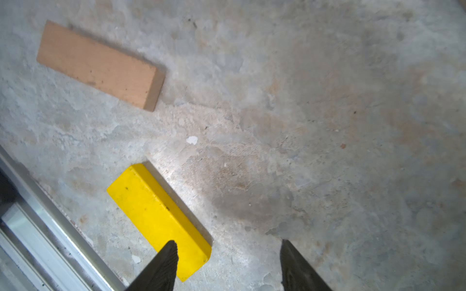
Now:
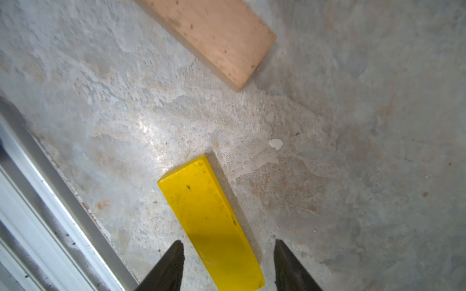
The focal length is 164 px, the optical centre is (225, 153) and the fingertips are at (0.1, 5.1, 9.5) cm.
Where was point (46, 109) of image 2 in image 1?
[39, 161]
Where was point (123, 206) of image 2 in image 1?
[96, 216]
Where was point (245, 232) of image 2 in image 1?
[189, 219]
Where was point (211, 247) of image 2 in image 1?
[155, 233]
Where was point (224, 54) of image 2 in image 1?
[126, 91]
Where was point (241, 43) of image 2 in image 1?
[135, 80]
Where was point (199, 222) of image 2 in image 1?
[141, 214]
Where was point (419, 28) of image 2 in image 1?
[274, 19]
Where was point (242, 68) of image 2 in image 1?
[139, 95]
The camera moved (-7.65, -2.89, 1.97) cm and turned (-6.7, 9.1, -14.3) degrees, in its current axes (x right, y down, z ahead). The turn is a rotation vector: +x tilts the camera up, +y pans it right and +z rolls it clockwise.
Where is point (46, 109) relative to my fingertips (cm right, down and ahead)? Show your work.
In image 1: (39, 161)
Lens distortion: small
With the camera's turn undone = (39, 161) rotated by (6.7, -9.1, 14.3) degrees = (-32, 79)
Parallax in x = -32 - 46 = -78 px
Pixels from centre = -32 - 225 = -257 px
Depth = (focal length * move right - pixels from centre * move ahead) / parallax = (164 * (-7.65) - (-257) * 1.97) / (-78) = (-1254.6 - (-506.29)) / (-78) = -748.31 / (-78) = 9.6 cm
Right of the camera ~ -10.6 cm
Down from the camera ~ -2.4 cm
Offset = (right, down, depth) - fingertips = (-10.6, -2.4, 9.6) - (0.1, 5.1, 9.5) = (-10.7, -7.5, 0.1) cm
Between the fingers? no
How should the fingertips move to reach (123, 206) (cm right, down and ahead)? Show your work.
In image 1: (96, 216)
Lens distortion: small
With the camera's turn undone = (96, 216) rotated by (6.7, -9.1, 14.3) degrees = (41, 162)
Parallax in x = 41 - 123 = -82 px
Pixels from centre = 41 - 225 = -184 px
Depth = (focal length * move right - pixels from centre * move ahead) / parallax = (164 * (-7.65) - (-184) * 1.97) / (-82) = (-1254.6 - (-362.48)) / (-82) = -892.12 / (-82) = 10.9 cm
Right of the camera ~ -6.9 cm
Down from the camera ~ 3.2 cm
Offset = (right, down, depth) - fingertips = (-6.9, 3.2, 10.9) - (0.1, 5.1, 9.5) = (-7.0, -1.9, 1.4) cm
Between the fingers? no
